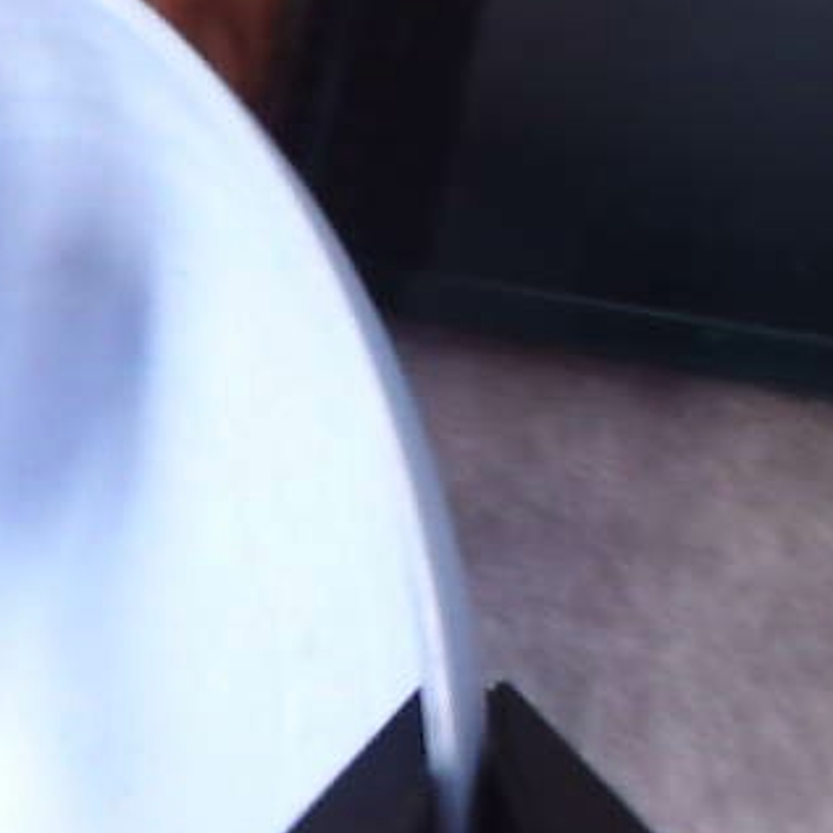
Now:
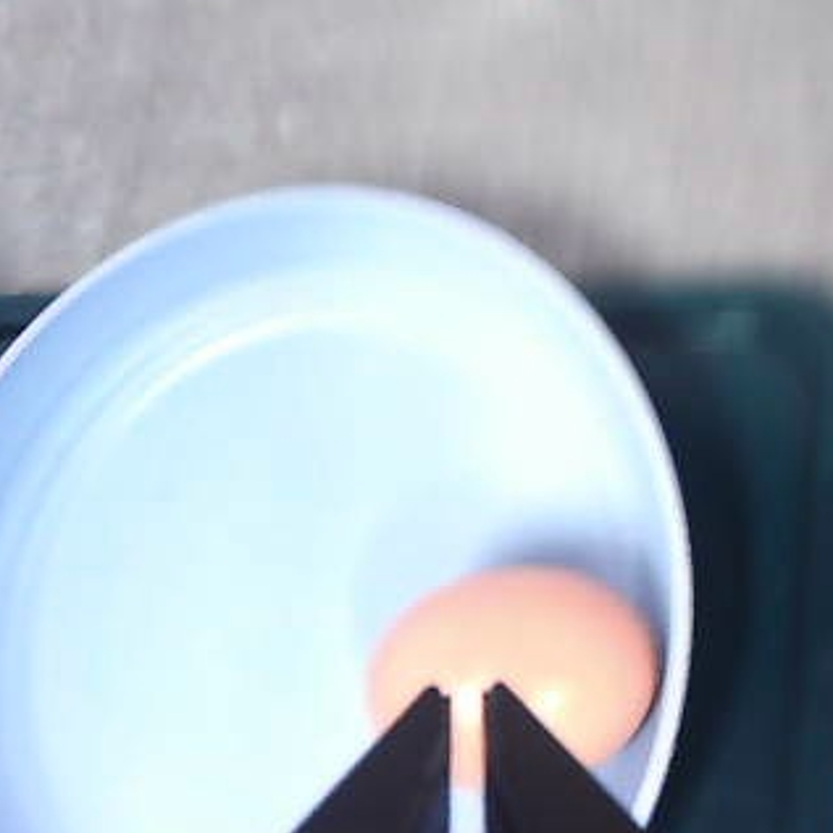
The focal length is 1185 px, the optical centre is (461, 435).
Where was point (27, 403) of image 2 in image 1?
out of view
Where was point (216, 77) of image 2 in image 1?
out of view
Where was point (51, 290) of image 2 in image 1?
out of view
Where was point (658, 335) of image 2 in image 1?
out of view
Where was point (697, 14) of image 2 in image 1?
out of view
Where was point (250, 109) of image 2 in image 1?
out of view
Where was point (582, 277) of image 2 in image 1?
out of view
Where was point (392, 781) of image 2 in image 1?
on the gripper
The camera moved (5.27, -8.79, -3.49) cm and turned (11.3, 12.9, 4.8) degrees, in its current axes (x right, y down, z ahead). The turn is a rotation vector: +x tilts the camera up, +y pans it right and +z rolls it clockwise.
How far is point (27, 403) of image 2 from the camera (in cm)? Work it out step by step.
Same point in image 1: out of view, so can't triangulate
Estimated depth ≈ 30.9 cm
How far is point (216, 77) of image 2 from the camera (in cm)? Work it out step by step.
Same point in image 1: out of view, so can't triangulate
Estimated depth ≈ 34.8 cm
